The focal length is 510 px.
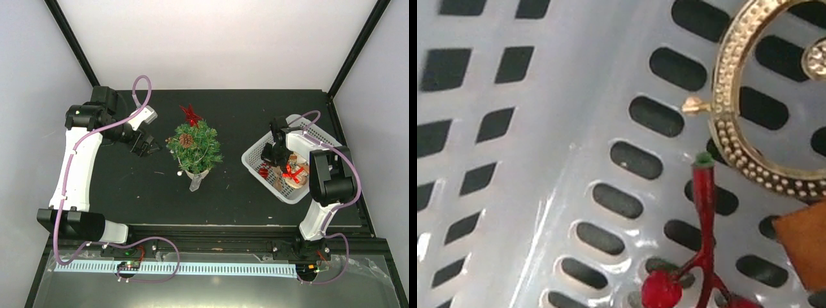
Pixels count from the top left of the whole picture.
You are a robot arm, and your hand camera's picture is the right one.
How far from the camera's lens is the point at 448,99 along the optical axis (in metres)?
0.07

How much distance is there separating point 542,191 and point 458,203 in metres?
0.02

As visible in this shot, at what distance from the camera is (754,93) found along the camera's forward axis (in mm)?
88

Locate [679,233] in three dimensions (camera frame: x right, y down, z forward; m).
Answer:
(0.012, 0.016, 0.100)

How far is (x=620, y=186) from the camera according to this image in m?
0.10

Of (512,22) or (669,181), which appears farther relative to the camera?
(669,181)

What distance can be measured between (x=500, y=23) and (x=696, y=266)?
59 millimetres

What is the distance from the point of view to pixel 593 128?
0.10 m

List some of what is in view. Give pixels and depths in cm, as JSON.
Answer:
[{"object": "gold openwork ornament", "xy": [822, 93], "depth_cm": 8.5}, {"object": "red berry sprig", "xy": [660, 291], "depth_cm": 10.1}]

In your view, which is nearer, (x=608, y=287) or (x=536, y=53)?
(x=536, y=53)

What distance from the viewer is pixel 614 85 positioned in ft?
0.31

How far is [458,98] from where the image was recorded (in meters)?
0.07

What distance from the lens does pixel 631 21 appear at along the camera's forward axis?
0.09 m

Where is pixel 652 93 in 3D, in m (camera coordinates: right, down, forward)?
(0.006, -0.011, 0.092)

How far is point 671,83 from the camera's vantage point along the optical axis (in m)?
0.09

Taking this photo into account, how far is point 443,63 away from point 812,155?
0.204 ft

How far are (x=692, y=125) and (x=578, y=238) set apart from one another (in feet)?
0.11
